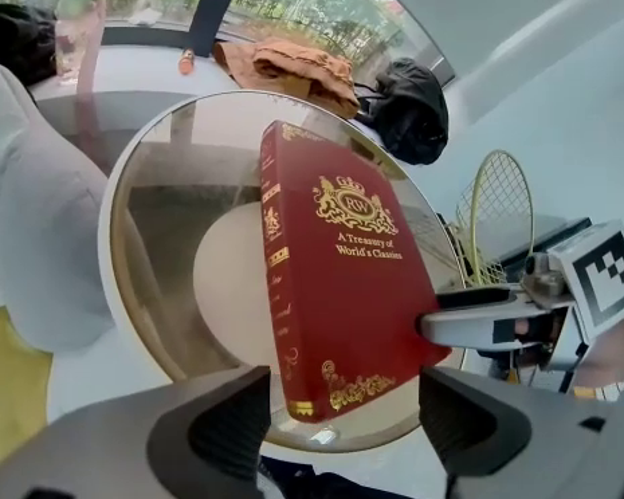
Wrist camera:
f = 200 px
Query: From this vantage point, how far off is the spot at pixel (348,287)? (in mm) Just the number.
Result: 144
Query: Can you tell me whether the book at (342,285) or the spot at pixel (434,177) is closer to the camera?
Result: book at (342,285)
Query: In terms of distance from the camera, by what margin does the spot at pixel (420,305) exceed the spot at pixel (377,384)? (in mm) Just the number.
Result: 58
Query: Need depth of the spot at pixel (283,242) from the camera. (in mm) Just the number.
Result: 144
Query: The spot at pixel (330,103) vs the spot at pixel (349,366): how much deeper into the scene is the first? (in mm) Just the number.
Result: 391
